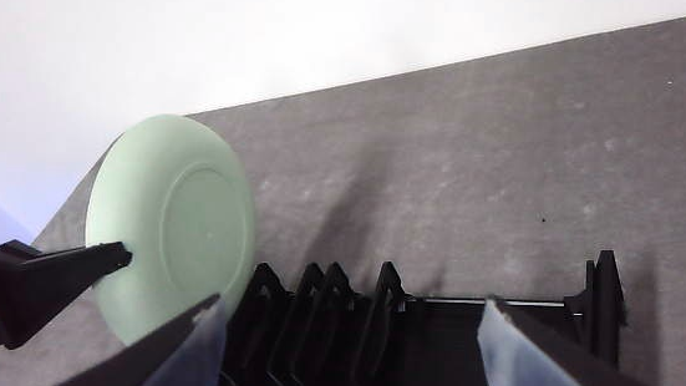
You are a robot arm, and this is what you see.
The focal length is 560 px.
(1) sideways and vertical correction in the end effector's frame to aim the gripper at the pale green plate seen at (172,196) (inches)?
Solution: Left: 5.4 inches, down: 3.1 inches
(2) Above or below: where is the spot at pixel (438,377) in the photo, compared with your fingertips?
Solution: Below
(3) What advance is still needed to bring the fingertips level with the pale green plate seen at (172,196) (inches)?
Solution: About 11.2 inches
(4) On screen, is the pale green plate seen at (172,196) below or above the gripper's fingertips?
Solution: Above
